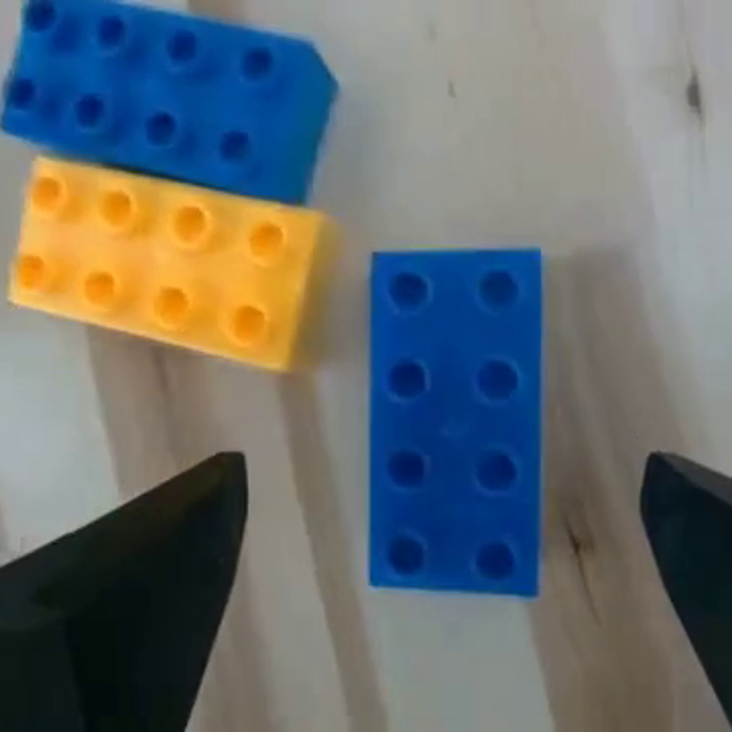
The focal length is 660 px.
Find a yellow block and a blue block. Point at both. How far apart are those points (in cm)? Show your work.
Yellow block: pixel (167, 265), depth: about 12.5 cm
Blue block: pixel (454, 419), depth: about 11.4 cm
Offset in the image plane: about 6.1 cm
Depth offset = 12.5 - 11.4 = 1.1 cm
Distance = sqrt(offset in the image plane^2 + depth offset^2) = sqrt(6.1^2 + 1.1^2) = 6.2 cm
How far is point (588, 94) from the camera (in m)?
0.130
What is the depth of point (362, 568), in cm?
14.3
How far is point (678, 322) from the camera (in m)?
0.128
